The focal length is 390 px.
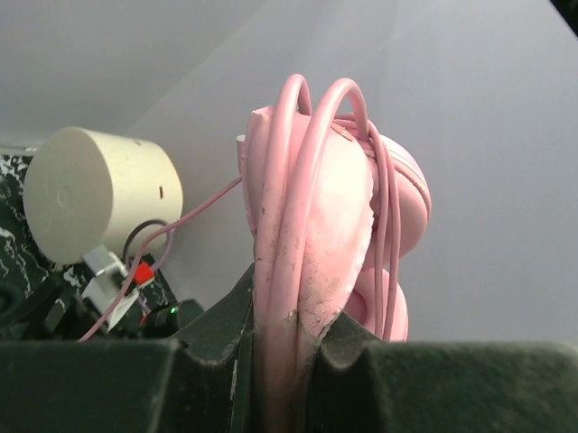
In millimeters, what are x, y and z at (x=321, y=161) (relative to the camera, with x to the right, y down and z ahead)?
(9, -14, 102)

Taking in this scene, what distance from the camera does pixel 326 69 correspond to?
0.819m

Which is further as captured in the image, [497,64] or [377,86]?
[377,86]

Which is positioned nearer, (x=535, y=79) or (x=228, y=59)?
(x=535, y=79)

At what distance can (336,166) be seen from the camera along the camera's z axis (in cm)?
10.4

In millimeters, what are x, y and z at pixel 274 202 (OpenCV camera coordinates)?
(-4, -3, 95)

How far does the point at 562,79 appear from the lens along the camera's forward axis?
26.28 inches

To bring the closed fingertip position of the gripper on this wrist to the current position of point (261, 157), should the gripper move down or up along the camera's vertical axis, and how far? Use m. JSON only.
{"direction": "up", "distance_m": 0.035}

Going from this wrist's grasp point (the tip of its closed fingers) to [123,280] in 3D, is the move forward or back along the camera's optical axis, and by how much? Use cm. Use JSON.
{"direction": "forward", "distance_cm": 25.9}

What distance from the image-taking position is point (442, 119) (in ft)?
2.432

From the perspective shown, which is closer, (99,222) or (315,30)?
(99,222)

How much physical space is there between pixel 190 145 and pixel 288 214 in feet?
2.975

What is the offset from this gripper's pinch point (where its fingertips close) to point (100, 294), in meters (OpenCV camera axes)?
(-0.192, 0.062, 0.252)

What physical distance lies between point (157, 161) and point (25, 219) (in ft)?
0.910

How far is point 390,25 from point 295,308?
0.809 metres

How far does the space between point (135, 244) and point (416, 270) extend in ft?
1.768

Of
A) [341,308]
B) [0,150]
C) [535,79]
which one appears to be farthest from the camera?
[0,150]

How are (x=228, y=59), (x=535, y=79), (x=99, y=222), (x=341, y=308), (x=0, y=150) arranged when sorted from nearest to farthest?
(x=341, y=308) → (x=99, y=222) → (x=535, y=79) → (x=0, y=150) → (x=228, y=59)

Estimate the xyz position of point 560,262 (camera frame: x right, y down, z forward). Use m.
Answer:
(0.483, 0.083, 0.691)

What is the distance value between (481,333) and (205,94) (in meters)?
0.788

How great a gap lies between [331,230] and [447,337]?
77.1 cm

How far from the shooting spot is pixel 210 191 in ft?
3.075

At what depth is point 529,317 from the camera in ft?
2.344

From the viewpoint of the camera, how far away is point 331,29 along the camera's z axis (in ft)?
2.652

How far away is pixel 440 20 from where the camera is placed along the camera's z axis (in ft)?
2.399

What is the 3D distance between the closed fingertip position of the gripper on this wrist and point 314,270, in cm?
6.0

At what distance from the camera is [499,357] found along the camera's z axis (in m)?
0.033
